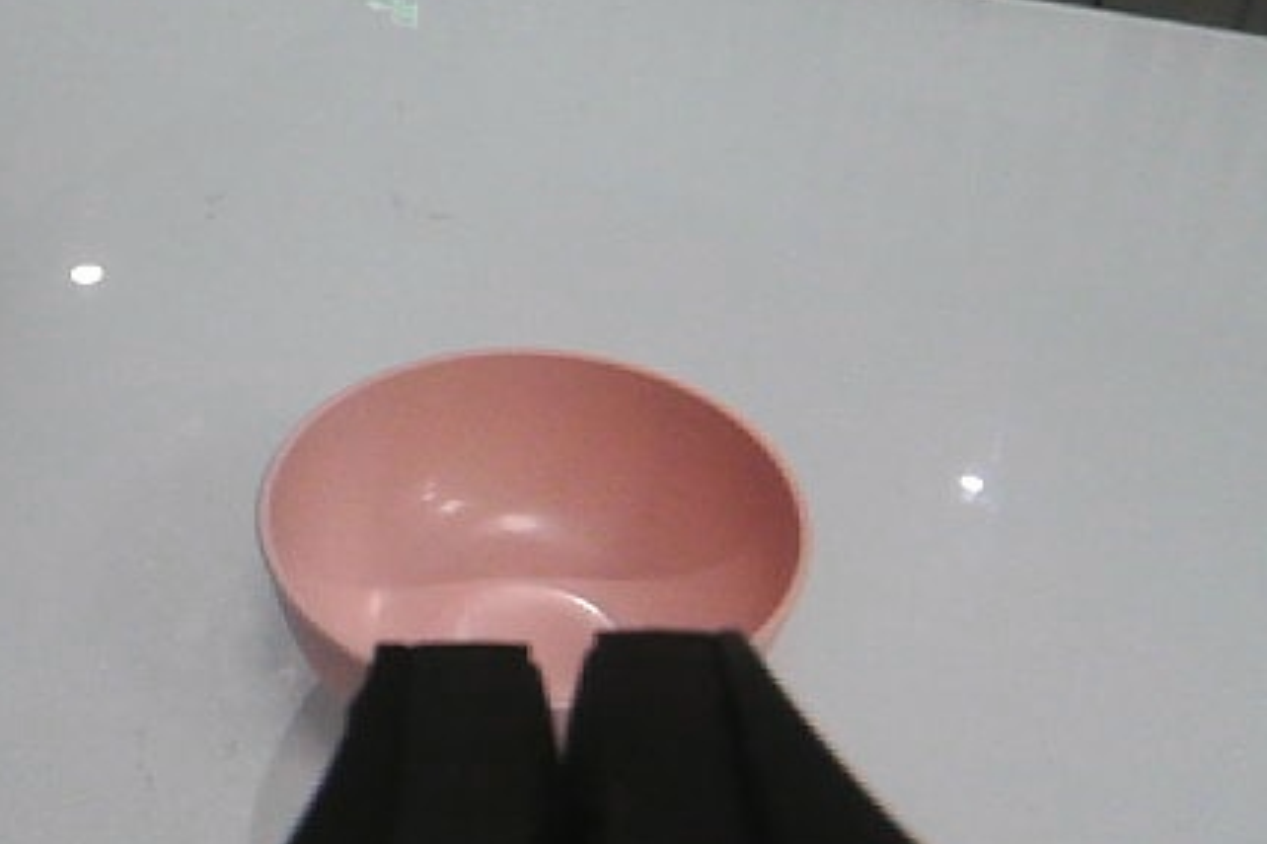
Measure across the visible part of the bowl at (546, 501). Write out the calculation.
Actual size ≈ 13.4 cm
Edges: (258, 510), (805, 547)
Apparent size = √((805 - 258)² + (547 - 510)²) = 548 px
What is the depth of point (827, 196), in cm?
62.5
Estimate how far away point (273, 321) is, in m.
0.518
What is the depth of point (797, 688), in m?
0.385
